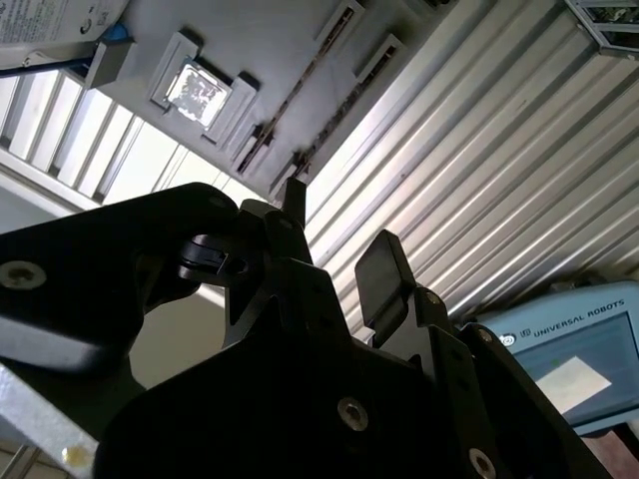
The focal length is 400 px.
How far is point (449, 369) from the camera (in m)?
0.086
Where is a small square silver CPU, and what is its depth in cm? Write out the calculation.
Location: (198, 94)
Opposite edges: (174, 79), (221, 109)
Size in the image = √((221 − 174)² + (109 − 79)²) = 56 px
Actual size ≈ 3.8 cm
Depth = focal length × actual size / size in the image = 400 × 3.8 / 56 = 27.1 cm
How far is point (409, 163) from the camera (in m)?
0.322
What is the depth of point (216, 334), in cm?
42.3
